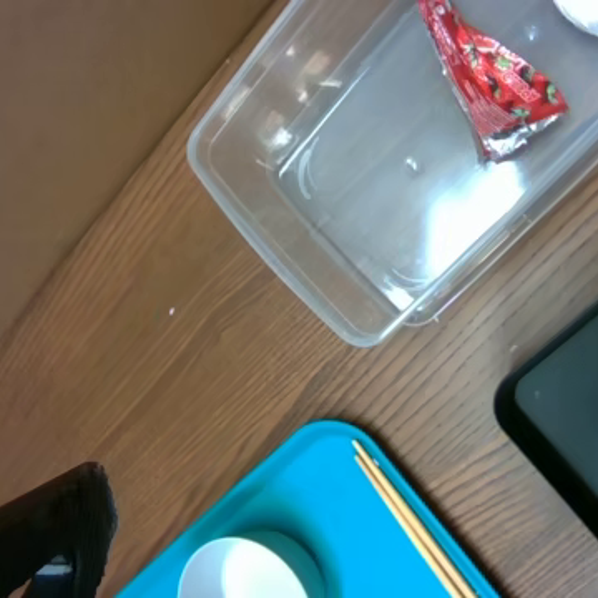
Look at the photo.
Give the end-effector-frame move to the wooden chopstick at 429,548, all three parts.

4.6 cm right, 27.2 cm down, 22.0 cm forward

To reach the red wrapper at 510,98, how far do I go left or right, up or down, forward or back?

9.6 cm right, 4.2 cm up, 31.9 cm forward

